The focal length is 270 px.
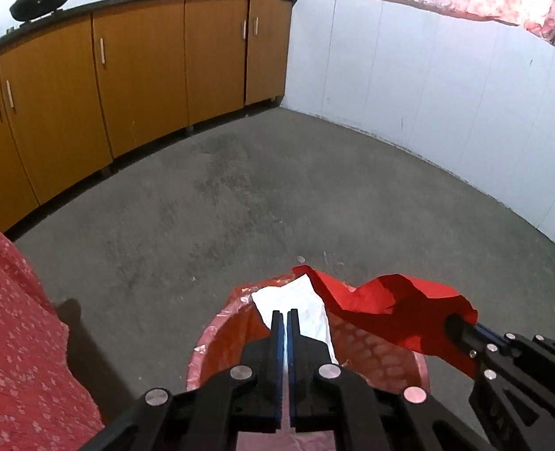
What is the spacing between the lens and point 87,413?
247 millimetres

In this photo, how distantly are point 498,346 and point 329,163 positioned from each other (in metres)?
1.127

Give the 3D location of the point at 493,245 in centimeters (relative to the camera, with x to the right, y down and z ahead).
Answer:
(86.9, 5.9, 84.4)

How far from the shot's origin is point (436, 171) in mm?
1263

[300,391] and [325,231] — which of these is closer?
[300,391]

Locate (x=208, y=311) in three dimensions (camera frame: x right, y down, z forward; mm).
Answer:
(-165, 202, 609)

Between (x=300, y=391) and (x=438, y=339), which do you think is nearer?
(x=300, y=391)

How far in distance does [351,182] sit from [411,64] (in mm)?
757

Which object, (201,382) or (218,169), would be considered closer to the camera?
(201,382)

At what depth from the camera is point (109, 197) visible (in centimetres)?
93.9

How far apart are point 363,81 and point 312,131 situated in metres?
0.423

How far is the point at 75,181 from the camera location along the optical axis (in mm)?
896

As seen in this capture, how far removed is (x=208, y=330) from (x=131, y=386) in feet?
1.165

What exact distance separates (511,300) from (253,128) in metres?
1.448

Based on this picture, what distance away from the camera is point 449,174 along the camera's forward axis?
1.260m

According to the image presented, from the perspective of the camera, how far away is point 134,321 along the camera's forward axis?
568mm

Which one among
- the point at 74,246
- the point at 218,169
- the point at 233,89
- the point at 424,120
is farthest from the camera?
the point at 233,89

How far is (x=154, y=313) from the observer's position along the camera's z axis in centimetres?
59.3

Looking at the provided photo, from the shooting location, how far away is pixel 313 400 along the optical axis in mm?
66

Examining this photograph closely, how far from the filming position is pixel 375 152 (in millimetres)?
1325

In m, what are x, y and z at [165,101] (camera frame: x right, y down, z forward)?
(-0.508, -0.572, 1.081)

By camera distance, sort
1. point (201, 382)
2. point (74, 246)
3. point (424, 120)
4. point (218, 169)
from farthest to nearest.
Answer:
point (424, 120), point (218, 169), point (74, 246), point (201, 382)

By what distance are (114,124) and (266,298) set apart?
1.126 meters
